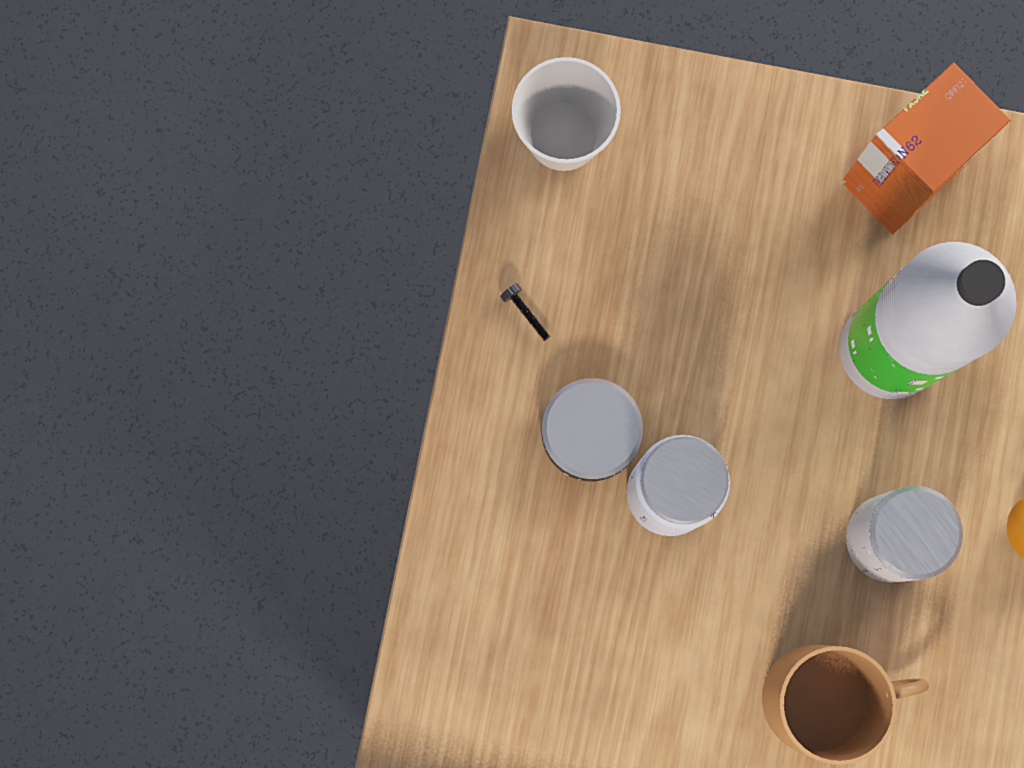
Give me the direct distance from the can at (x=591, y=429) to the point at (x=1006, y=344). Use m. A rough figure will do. about 0.4 m
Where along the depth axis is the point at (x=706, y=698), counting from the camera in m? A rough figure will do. about 1.5 m
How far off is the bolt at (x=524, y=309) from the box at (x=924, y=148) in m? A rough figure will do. about 0.4 m
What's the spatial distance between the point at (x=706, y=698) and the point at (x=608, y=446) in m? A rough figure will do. about 0.2 m
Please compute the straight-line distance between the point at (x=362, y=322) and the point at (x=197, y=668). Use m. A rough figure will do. about 0.5 m
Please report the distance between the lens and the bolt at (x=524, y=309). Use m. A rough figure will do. about 1.5 m
